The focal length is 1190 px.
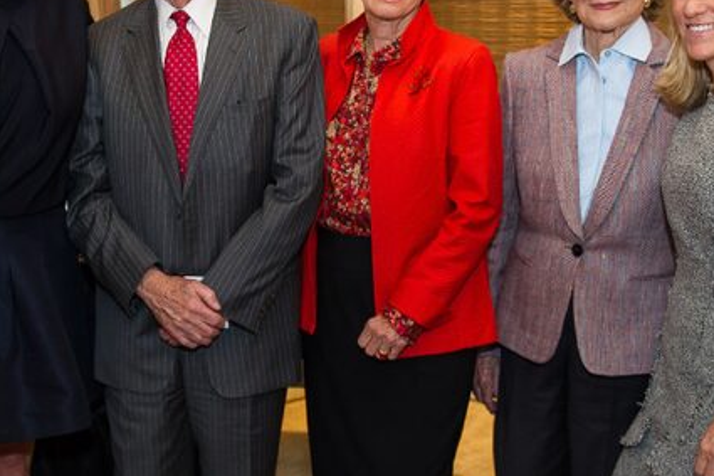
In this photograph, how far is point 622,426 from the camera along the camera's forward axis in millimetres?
2304

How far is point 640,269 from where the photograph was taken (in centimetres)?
227

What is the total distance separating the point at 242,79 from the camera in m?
2.29

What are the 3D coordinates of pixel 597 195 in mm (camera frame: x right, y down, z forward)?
(444, -79, 2269)

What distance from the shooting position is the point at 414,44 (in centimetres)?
236

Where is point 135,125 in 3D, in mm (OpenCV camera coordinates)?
(-432, -219, 2288)

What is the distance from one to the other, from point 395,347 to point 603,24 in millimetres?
734

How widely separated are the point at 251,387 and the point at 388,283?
0.34 meters

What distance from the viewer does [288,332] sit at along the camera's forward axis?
2409 mm

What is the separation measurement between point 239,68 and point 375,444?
80 centimetres

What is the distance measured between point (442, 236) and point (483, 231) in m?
0.08

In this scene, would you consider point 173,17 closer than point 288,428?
Yes

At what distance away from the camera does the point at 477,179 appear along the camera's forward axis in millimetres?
2326

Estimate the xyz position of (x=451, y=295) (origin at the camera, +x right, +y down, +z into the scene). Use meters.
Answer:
(0.18, 0.11, 2.32)

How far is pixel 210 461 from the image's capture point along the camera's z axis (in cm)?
238

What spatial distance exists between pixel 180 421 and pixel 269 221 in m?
0.45

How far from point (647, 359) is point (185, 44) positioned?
3.48ft

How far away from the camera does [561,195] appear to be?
2304 mm

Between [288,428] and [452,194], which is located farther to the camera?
[288,428]

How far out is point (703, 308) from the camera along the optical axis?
6.68 ft
